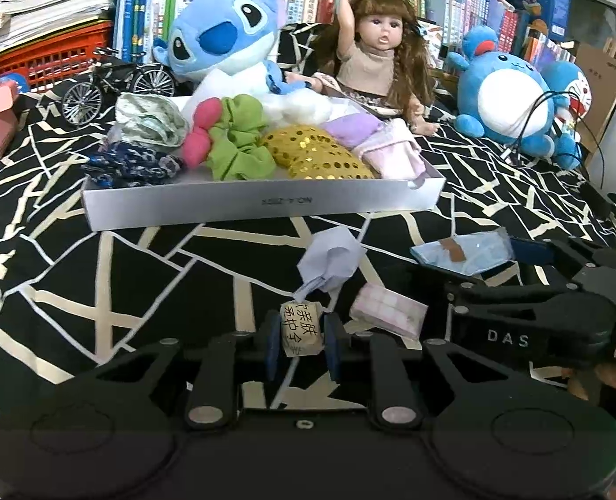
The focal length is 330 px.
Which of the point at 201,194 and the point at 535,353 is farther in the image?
the point at 201,194

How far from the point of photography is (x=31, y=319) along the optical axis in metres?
0.14

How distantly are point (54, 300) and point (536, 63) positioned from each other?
97.9 centimetres

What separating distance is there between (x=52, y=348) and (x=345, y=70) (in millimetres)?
515

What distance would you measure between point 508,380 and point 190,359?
84 millimetres

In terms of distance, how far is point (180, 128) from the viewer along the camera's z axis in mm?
263

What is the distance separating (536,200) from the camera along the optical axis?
38.2 cm

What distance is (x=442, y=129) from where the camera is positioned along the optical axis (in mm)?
520

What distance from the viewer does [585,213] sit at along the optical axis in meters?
0.39

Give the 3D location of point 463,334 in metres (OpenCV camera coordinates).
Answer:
(0.078, 0.043, 0.149)

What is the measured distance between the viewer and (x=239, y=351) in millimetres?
92

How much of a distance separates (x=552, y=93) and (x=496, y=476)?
0.70 m

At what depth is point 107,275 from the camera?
18.5 cm

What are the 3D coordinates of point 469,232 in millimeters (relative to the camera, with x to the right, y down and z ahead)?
(153, -16, 285)

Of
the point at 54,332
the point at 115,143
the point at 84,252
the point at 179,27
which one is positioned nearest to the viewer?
the point at 54,332

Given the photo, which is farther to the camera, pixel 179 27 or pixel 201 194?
pixel 179 27

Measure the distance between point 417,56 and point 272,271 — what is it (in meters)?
0.43

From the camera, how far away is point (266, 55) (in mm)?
383

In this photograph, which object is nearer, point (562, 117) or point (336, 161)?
point (336, 161)

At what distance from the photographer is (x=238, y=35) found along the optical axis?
1.080 feet

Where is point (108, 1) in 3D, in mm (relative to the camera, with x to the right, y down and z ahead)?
(-278, -343, 295)

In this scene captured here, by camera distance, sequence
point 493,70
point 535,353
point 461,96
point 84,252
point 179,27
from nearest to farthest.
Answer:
point 535,353
point 84,252
point 179,27
point 493,70
point 461,96

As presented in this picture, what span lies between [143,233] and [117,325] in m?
0.08
